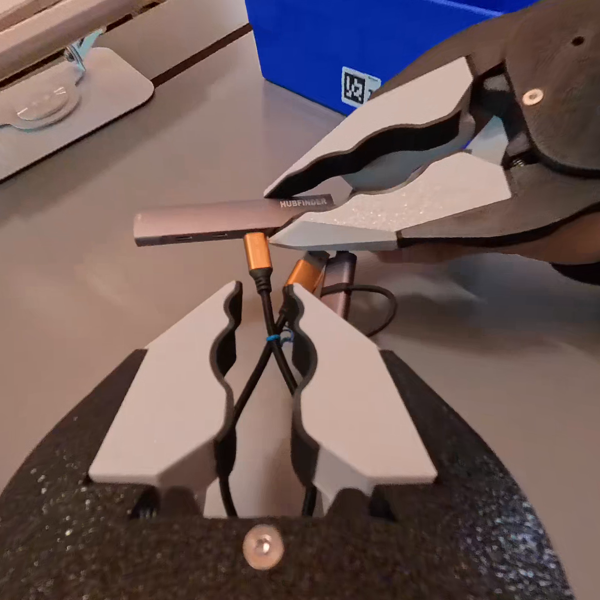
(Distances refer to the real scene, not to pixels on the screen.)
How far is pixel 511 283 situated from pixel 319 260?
0.493ft

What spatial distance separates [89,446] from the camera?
0.204 ft

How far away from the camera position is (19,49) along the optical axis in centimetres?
24.1

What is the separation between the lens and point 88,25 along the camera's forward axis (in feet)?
0.894

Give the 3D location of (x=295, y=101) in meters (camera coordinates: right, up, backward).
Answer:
(-0.009, 0.202, -0.357)

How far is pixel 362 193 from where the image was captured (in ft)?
0.497

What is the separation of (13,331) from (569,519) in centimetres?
36.8

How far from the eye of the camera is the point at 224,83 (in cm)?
38.1

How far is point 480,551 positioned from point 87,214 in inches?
13.63

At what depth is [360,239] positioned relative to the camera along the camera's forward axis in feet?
0.495

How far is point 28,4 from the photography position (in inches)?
9.55

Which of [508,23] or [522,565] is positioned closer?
[522,565]

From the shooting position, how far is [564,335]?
0.221 metres

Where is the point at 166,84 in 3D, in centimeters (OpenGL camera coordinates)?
(-15.9, 24.9, -38.7)

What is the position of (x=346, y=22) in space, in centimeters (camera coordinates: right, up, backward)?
(3.2, 20.9, -27.1)

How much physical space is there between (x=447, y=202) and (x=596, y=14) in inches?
3.04

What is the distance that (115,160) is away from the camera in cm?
32.5

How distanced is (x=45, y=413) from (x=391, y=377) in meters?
0.231

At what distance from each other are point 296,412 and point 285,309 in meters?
0.068
